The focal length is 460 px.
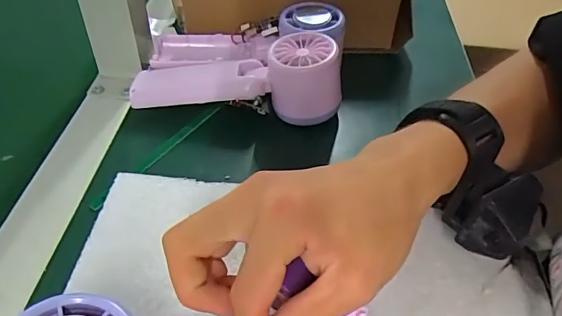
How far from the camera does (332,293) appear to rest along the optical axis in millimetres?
194

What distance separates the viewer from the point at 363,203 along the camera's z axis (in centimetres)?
19.9

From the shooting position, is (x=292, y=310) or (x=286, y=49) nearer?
(x=292, y=310)

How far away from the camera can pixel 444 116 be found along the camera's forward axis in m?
0.264

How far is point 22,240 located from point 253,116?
0.605 ft

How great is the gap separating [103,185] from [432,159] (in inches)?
8.65

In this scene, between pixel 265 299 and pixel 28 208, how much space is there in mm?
195

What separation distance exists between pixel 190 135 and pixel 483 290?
0.750 ft

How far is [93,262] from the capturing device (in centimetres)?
26.5

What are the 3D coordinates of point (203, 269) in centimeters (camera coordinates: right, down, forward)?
(-3.4, 4.8, 19.8)

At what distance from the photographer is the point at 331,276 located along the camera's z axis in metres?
0.196

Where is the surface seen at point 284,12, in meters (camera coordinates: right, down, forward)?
(0.003, -0.123, 0.389)

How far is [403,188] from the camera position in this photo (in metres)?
0.219

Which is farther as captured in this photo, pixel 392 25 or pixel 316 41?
pixel 392 25

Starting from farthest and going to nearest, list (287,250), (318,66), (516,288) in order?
(318,66) > (516,288) > (287,250)

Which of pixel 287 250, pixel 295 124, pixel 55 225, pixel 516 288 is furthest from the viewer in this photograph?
pixel 295 124

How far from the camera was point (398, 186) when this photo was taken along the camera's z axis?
0.218m

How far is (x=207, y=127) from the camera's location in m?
0.364

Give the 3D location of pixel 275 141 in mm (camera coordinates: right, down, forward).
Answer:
(-4, -13, 356)

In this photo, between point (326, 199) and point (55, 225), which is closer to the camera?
point (326, 199)

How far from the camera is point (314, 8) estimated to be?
404mm

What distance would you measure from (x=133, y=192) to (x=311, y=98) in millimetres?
143
